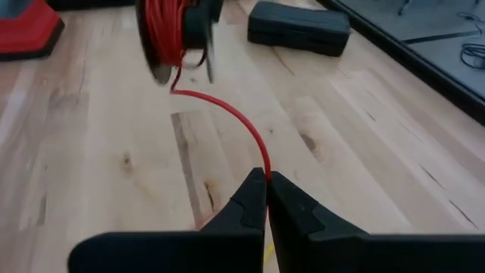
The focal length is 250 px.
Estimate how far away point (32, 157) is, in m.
0.24
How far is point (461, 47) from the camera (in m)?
2.02
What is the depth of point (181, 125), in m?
0.28
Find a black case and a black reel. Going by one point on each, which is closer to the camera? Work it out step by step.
Black case: at (283, 26), depth ≈ 37.7 cm
Black reel: at (202, 12), depth ≈ 14.1 cm
Depths: 14.1 < 37.7
Closer to the camera: black reel
